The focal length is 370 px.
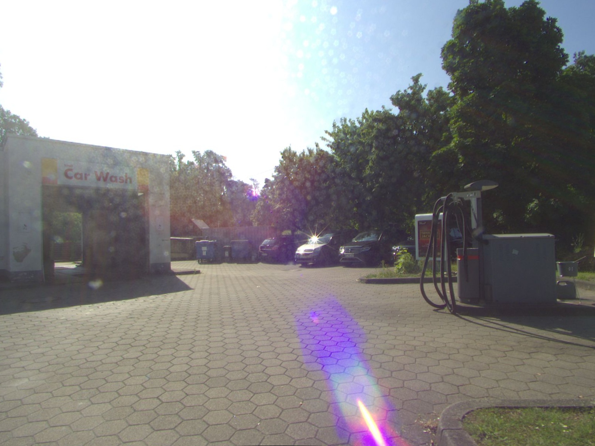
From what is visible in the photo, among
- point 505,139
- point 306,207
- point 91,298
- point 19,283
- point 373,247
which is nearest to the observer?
point 91,298

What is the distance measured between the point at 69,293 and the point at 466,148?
1394 centimetres

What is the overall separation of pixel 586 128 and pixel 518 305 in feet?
34.7

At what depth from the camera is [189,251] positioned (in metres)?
26.9

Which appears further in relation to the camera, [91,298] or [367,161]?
[367,161]

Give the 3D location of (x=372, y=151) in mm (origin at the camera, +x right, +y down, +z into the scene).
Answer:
(3943, -3660, 19655)

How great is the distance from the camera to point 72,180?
12009mm

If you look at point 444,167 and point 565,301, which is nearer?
point 565,301

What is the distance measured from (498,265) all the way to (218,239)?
66.6ft

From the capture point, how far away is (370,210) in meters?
20.3

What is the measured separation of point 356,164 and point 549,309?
1766 cm

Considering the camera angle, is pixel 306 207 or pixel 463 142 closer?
pixel 463 142

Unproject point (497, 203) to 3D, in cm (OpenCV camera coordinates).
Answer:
(768, -73, 1454)

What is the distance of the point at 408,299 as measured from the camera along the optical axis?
7758 mm

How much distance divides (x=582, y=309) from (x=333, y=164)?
1900cm

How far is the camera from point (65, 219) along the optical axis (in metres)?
55.4

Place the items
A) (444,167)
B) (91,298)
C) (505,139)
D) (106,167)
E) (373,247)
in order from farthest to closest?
(373,247)
(444,167)
(505,139)
(106,167)
(91,298)

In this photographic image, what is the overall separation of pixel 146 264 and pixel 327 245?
891 centimetres

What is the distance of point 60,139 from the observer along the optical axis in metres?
11.8

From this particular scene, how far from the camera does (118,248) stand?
1532 cm

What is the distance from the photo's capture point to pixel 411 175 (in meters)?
18.3

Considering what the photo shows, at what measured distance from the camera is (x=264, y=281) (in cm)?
1105

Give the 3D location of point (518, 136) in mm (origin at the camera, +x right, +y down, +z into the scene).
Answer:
(7822, -2954, 13458)
